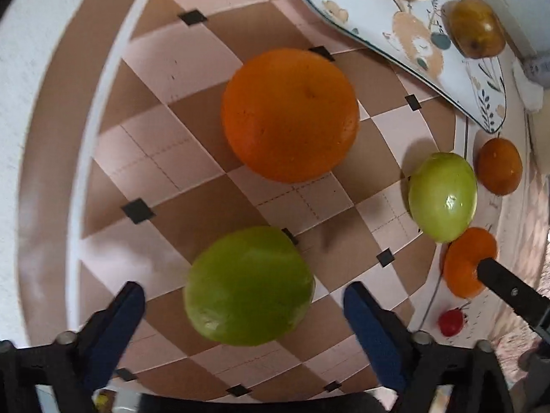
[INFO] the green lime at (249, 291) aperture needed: 5.9 centimetres
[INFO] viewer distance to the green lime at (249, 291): 10.4 centimetres
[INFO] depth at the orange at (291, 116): 9.4 centimetres
